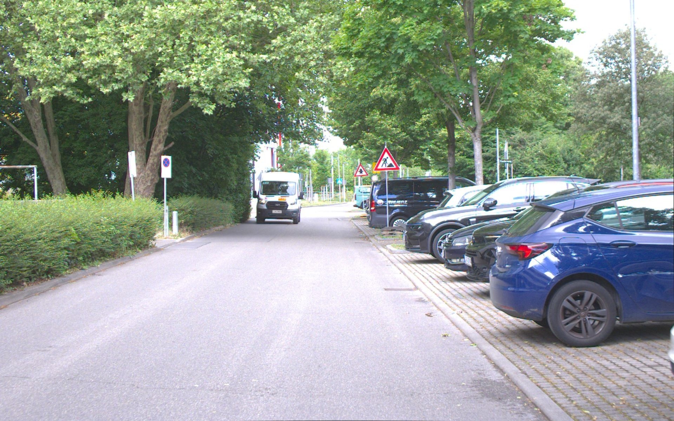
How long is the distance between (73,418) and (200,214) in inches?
1229

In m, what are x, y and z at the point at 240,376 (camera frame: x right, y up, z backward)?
(-0.79, -1.42, -10.13)

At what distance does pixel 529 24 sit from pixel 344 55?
9890mm

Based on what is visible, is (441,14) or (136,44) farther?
(136,44)

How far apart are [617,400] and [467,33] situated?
22397 mm

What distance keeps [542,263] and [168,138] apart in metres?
33.1

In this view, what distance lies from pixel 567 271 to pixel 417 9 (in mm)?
17885

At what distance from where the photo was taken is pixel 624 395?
29.1ft

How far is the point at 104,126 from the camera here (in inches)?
1855

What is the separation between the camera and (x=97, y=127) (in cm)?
4897

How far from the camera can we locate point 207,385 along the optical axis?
9.62 meters

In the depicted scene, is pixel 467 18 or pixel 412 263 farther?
pixel 467 18

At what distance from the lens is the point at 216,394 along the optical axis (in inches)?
363

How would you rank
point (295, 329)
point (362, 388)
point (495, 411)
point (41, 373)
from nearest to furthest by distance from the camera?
point (495, 411), point (362, 388), point (41, 373), point (295, 329)

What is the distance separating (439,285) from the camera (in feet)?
64.2

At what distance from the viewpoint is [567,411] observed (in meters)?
8.26

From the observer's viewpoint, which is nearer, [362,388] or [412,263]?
[362,388]

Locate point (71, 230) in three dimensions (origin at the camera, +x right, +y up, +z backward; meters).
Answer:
(-4.14, -0.38, -18.92)

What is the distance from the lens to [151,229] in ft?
91.8

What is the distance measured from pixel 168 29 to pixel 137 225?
13.1 metres

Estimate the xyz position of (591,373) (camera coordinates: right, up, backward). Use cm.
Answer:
(212, -137, -991)

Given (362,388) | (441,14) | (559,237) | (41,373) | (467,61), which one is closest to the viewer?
(362,388)

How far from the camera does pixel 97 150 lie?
48.1 meters
